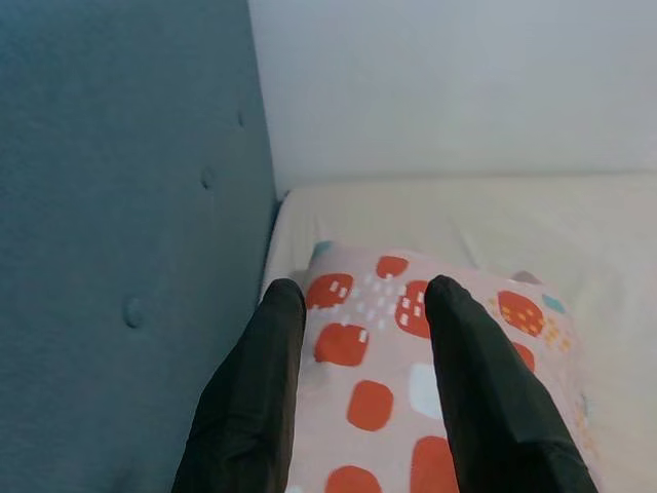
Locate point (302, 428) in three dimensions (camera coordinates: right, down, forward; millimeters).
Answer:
(-22, 144, 328)

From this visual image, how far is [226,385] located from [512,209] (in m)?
0.882

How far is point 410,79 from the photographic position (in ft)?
2.753

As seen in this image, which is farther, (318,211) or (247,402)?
(318,211)

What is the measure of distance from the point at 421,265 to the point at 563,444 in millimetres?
464

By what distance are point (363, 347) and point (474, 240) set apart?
0.469 m

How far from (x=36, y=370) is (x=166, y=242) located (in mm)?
160

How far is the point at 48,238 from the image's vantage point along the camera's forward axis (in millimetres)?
205

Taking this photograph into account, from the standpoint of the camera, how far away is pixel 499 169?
0.944 m

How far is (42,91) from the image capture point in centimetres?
20.6

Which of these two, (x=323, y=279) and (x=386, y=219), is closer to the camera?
(x=323, y=279)

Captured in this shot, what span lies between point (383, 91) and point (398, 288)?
523 mm

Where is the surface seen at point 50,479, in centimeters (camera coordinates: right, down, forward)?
(-13.3, 11.2, 20.0)

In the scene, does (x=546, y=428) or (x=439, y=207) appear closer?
(x=546, y=428)

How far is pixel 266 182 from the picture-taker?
0.831m

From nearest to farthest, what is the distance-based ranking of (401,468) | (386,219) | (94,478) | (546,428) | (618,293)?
(546,428)
(94,478)
(401,468)
(618,293)
(386,219)

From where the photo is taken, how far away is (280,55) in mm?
813

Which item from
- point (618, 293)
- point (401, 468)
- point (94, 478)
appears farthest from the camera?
point (618, 293)

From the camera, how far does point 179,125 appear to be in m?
0.383

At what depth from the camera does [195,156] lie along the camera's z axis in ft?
1.394

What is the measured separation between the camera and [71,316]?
0.717 ft

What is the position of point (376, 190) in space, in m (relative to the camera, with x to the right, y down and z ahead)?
(0.101, -0.119, 0.915)

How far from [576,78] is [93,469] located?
994 mm
